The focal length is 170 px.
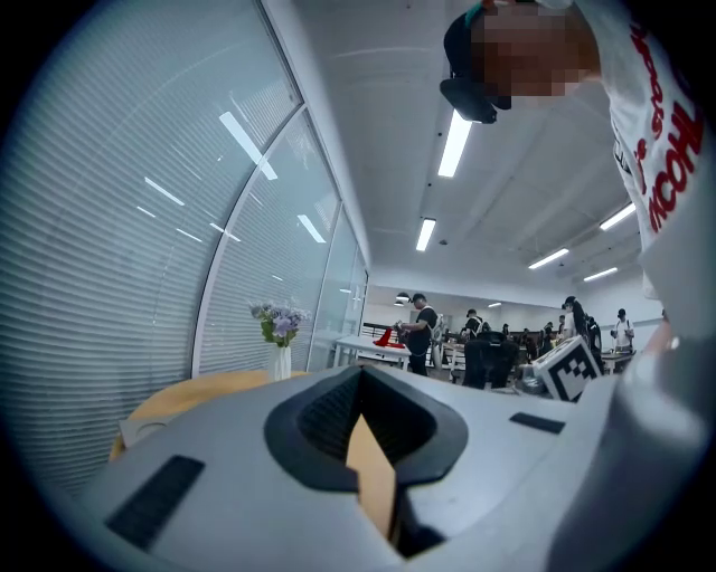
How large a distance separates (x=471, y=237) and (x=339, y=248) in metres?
3.957

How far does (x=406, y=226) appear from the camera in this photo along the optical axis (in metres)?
4.053

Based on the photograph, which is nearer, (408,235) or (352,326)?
(352,326)

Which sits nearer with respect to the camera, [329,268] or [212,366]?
[212,366]

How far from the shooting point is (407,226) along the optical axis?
4047 mm

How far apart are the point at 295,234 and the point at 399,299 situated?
450.3 centimetres

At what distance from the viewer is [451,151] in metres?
1.392

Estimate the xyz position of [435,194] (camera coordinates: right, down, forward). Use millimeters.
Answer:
(1533, -1823, 2950)

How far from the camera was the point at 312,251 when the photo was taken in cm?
136.7

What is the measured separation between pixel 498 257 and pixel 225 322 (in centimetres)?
628.8

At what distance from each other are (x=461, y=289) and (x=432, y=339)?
2.871 meters

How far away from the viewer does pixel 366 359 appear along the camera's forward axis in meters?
4.293

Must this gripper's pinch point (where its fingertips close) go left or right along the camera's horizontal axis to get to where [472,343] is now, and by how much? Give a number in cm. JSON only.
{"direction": "right", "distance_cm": 101.9}

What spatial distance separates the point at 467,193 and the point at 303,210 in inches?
127.37

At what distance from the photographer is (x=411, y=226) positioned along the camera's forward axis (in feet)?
13.234

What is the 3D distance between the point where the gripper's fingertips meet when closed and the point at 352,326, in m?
3.306

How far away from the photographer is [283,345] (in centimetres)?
45.1

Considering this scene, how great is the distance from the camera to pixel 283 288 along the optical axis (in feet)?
3.423

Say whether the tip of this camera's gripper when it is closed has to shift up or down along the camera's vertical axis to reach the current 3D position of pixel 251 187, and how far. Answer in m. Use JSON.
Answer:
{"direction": "up", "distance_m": 0.523}

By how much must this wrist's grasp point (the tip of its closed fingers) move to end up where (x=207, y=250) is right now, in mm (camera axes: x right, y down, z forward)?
(-593, -191, 408)

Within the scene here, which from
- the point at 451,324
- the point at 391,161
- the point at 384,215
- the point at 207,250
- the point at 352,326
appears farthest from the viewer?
the point at 451,324

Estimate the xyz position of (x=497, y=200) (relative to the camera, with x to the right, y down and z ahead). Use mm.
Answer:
(2822, -1752, 2645)

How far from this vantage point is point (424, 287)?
4.594m

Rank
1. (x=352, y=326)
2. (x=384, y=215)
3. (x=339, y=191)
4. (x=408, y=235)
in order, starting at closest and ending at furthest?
(x=339, y=191), (x=352, y=326), (x=384, y=215), (x=408, y=235)

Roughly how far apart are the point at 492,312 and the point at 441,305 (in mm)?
1898

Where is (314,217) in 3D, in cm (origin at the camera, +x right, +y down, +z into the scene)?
(-36.3, -57.5, 132.0)

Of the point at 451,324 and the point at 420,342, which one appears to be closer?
the point at 420,342
